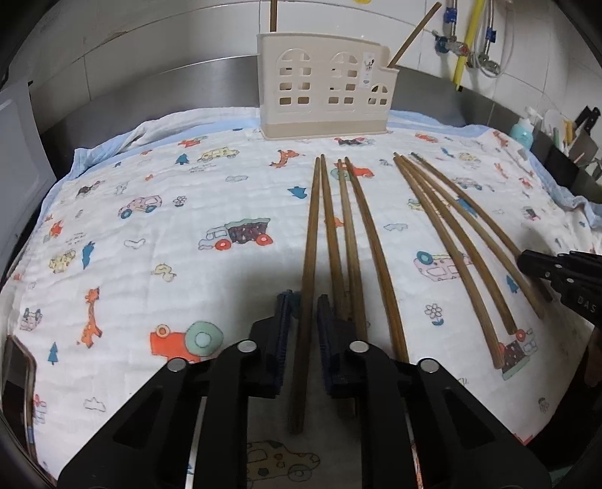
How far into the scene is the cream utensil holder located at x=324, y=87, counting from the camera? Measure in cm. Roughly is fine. 24 centimeters
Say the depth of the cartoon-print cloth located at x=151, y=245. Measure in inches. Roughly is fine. 6 inches
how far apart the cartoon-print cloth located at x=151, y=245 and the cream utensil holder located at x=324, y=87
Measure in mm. 254 millimeters
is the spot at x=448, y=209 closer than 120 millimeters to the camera no
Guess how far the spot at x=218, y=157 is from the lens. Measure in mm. 243 millimeters
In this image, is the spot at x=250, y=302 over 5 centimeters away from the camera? yes
